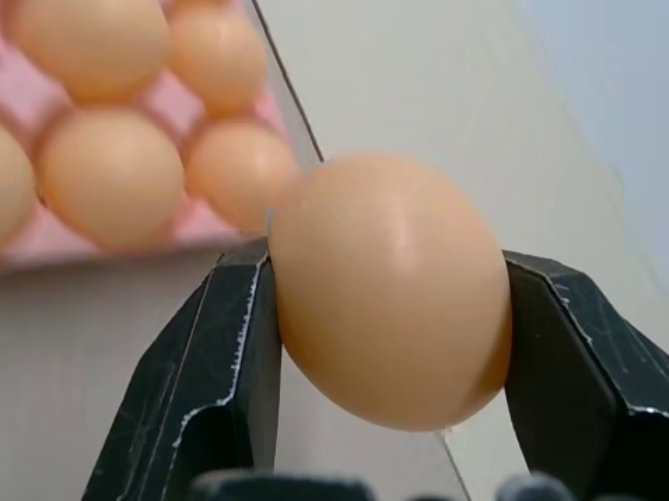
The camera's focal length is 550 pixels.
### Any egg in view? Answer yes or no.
yes

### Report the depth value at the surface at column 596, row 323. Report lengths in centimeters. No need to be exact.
Its depth is about 7 cm.

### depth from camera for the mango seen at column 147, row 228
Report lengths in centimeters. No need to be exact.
I don't see the mango anywhere in the frame.

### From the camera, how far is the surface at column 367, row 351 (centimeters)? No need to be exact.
Looks like 8 cm.

